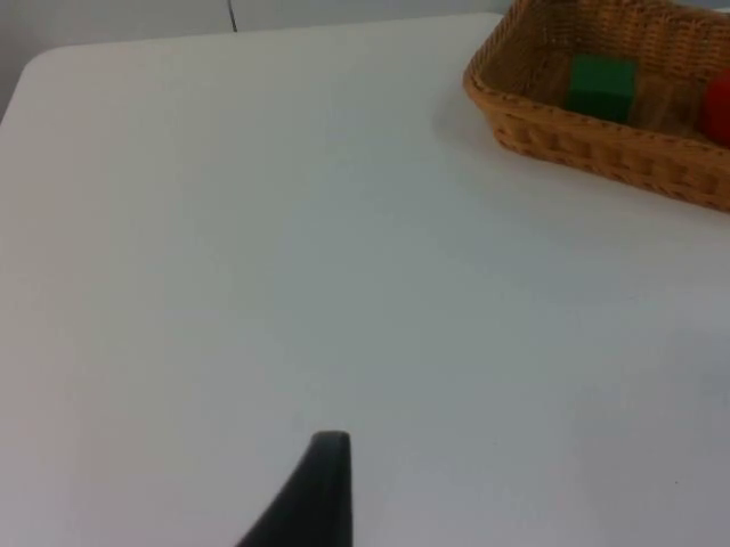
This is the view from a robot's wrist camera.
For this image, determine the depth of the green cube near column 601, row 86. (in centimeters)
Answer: 54.7 centimeters
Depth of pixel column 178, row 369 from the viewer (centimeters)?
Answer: 47.1 centimeters
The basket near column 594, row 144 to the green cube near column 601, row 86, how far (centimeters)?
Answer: 4.9 centimeters
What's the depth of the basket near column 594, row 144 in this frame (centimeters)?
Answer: 53.7 centimeters
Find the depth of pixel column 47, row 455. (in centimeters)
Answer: 43.4 centimeters
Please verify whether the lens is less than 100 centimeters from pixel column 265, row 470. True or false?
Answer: true
